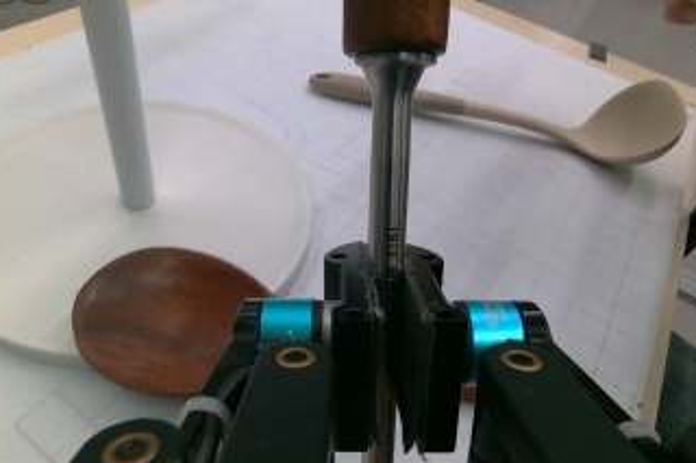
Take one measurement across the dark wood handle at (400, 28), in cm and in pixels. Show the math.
Real size ~ 1.9 cm
Edge pixels: (344, 28), (446, 28)
Apparent size = 446 - 344 = 102 px
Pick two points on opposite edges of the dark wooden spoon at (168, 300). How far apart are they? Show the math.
Real size ~ 7.2 cm
Edge pixels: (110, 380), (203, 254)
Apparent size = sqrt((203 - 110)**2 + (380 - 254)**2) = 157 px
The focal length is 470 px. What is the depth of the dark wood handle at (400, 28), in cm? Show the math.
Distance = focal length * real size / apparent size = 470 * 1.9 / 102 = 8.8 cm
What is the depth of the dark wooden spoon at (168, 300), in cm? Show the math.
Distance = focal length * real size / apparent size = 470 * 7.2 / 157 = 21.6 cm
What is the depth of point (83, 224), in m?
0.264
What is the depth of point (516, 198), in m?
0.351
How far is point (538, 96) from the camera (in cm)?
45.6
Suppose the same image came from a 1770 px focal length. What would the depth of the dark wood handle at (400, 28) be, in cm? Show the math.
Distance = focal length * real size / apparent size = 1770 * 1.9 / 102 = 33.0 cm
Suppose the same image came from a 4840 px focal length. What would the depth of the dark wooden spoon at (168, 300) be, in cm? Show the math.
Distance = focal length * real size / apparent size = 4840 * 7.2 / 157 = 222.0 cm
